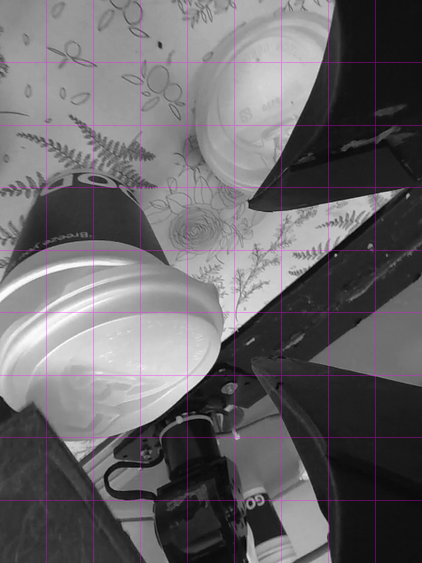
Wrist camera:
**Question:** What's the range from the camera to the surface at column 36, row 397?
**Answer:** 0.118 metres.

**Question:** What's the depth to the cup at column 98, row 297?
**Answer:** 0.110 metres.

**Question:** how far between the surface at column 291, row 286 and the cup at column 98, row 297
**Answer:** 0.241 metres.

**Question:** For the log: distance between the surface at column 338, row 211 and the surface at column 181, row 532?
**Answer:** 0.310 metres.

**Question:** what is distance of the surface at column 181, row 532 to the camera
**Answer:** 0.305 metres.

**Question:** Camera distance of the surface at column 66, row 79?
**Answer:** 0.167 metres.

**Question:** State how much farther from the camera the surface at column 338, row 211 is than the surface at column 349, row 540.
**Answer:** 0.231 metres.

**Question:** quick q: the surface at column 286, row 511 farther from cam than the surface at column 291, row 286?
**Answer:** Yes.

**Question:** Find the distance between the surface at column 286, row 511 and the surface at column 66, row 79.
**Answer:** 0.948 metres.

